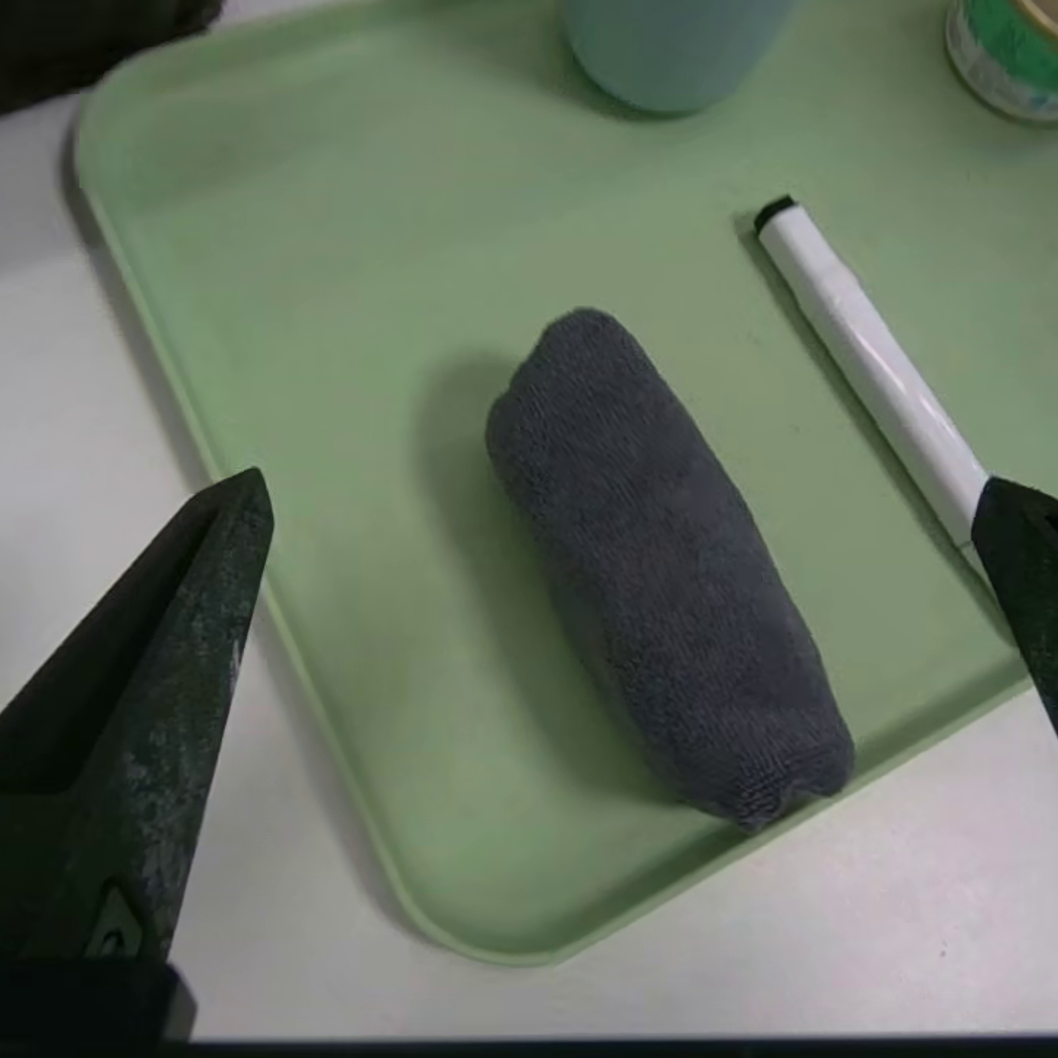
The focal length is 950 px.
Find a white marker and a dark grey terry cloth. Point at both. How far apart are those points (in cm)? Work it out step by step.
White marker: pixel (826, 288), depth: about 27.9 cm
Dark grey terry cloth: pixel (684, 622), depth: about 20.5 cm
Offset across the image: about 10.6 cm
Depth offset = 27.9 - 20.5 = 7.4 cm
Total distance = sqrt(offset across the image^2 + depth offset^2) = sqrt(10.6^2 + 7.4^2) = 12.9 cm
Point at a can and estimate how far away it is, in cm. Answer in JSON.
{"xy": [1042, 53], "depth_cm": 29.7}
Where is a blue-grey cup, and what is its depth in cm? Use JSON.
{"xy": [670, 53], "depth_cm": 27.3}
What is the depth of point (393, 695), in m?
0.242
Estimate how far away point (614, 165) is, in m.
0.295
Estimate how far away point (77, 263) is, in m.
0.261
